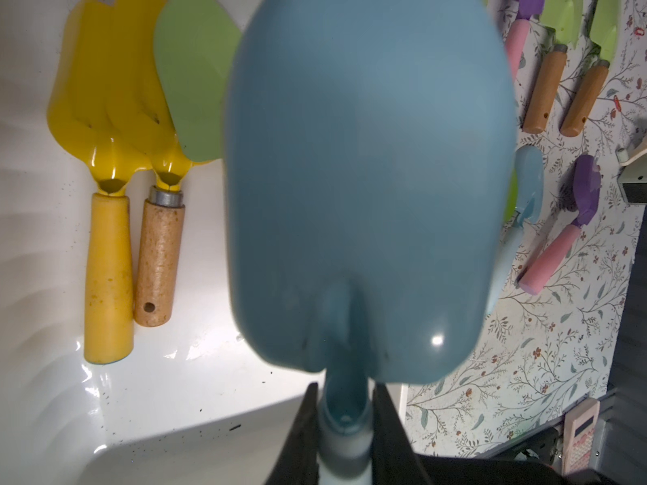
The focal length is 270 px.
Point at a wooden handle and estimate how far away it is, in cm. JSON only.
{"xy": [160, 252], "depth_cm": 16.5}
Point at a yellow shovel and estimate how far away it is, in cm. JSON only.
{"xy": [107, 252], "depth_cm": 15.5}
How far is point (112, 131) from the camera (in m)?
0.147
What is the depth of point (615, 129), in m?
0.408
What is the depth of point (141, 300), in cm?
16.9
